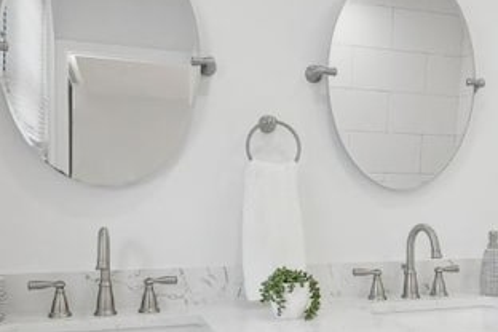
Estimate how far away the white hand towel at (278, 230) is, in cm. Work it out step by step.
Opposite edges: (259, 159), (258, 300)
Actual size ≈ 40.0 cm
Apparent size = √((259 − 258)² + (300 − 159)²) = 141 px
Focal length ≈ 560 px
Distance from the camera = focal length × actual size ÷ apparent size = 560 × 40.0 ÷ 141 = 158.9 cm
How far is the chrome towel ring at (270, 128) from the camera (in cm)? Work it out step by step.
Opposite edges: (244, 143), (301, 143)
Actual size ≈ 17.1 cm
Apparent size = 301 − 244 = 57 px
Distance from the camera = focal length × actual size ÷ apparent size = 560 × 17.1 ÷ 57 = 168.0 cm
